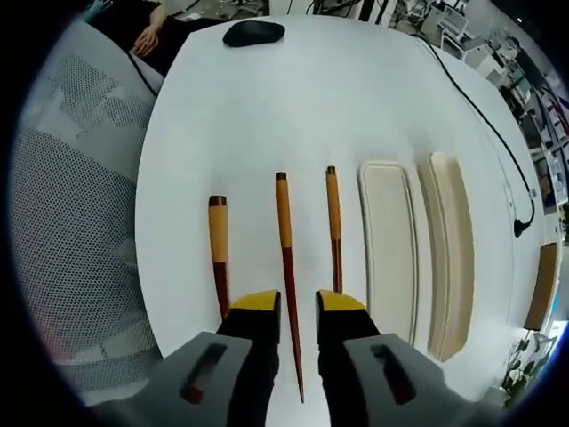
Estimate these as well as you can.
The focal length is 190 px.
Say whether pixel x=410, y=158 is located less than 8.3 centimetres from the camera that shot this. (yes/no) No
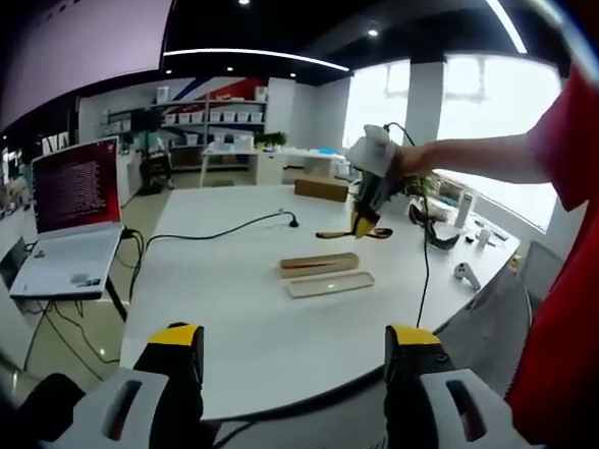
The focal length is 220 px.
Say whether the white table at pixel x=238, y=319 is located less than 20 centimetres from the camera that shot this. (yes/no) No
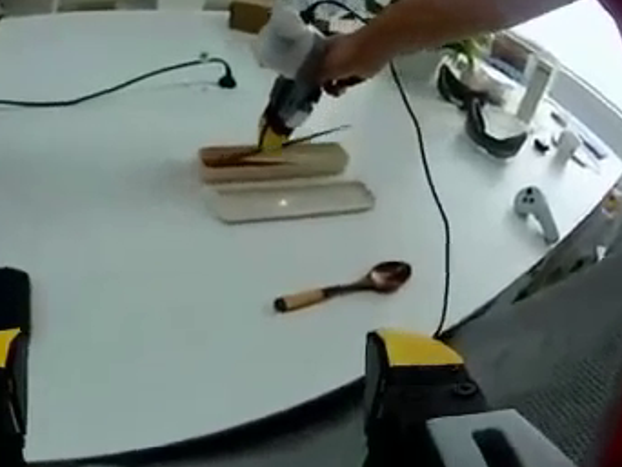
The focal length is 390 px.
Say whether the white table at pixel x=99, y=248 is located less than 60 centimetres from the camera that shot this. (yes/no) Yes
